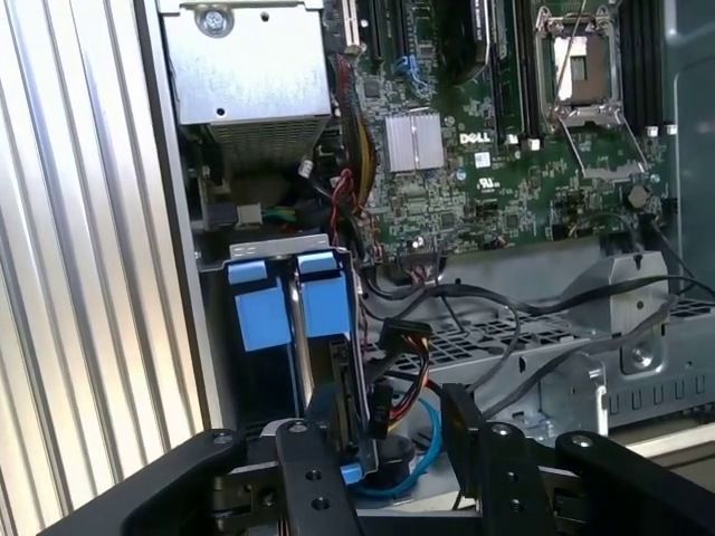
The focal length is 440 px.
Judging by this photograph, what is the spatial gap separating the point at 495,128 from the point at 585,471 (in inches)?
12.37

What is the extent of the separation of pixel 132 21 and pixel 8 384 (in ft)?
0.924

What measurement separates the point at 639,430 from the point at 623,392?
37 mm

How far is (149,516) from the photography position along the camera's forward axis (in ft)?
0.270

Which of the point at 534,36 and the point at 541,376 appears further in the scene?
the point at 534,36

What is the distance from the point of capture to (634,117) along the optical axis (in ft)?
1.254

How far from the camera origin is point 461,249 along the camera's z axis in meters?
0.366

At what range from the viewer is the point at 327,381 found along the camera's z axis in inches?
8.54

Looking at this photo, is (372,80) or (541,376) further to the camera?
(372,80)

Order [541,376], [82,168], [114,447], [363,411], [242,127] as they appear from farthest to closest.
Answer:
[114,447] > [82,168] > [541,376] > [363,411] > [242,127]

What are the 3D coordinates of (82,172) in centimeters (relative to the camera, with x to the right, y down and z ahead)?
(-20.2, -7.3, 31.9)

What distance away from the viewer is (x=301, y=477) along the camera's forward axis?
0.297 ft

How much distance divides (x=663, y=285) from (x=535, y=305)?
105mm

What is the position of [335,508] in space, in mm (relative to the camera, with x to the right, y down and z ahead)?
(-4, 43, 80)

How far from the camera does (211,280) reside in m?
0.196

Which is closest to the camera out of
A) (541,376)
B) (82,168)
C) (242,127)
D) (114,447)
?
(242,127)

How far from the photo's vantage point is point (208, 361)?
0.621ft

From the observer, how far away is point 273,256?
0.660 ft

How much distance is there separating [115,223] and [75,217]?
0.028 metres

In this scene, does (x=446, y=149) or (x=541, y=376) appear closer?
(x=541, y=376)

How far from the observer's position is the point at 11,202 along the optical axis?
0.311 metres

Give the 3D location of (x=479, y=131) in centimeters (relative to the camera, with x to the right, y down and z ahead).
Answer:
(9.9, -11.6, 35.9)

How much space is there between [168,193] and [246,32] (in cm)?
7.3
